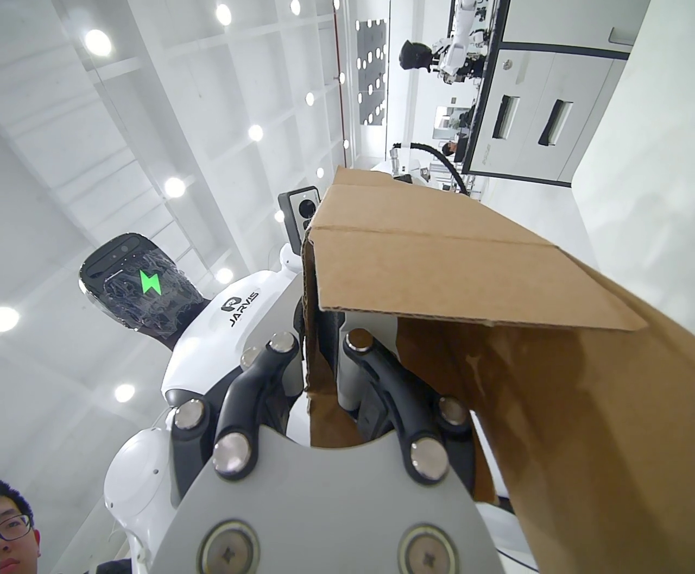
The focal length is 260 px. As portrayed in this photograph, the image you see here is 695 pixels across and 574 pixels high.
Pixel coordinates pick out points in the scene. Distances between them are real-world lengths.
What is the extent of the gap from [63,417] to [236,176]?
3.889 m

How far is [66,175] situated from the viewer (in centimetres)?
236.0

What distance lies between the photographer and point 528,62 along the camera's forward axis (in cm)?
57.1

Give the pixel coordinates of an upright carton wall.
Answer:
[461, 261]

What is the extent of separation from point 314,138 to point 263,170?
1.793 metres

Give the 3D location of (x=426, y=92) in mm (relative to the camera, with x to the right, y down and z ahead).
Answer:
(2192, -4502, 5988)

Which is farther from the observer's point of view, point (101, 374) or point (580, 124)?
point (101, 374)

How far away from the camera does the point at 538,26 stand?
51.8 cm

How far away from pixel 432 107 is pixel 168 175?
603.5 cm

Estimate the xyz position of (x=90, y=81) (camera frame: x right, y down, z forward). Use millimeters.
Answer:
(-2394, -1956, 2329)

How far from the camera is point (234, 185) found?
13.846ft

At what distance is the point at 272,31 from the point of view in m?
4.083

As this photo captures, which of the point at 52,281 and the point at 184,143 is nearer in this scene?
the point at 52,281

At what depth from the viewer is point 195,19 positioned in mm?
2991

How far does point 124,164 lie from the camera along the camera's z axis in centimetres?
278.2

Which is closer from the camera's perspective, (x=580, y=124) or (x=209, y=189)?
(x=580, y=124)

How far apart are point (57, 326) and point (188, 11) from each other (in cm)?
395.7

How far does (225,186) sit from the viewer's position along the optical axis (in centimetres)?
409.0
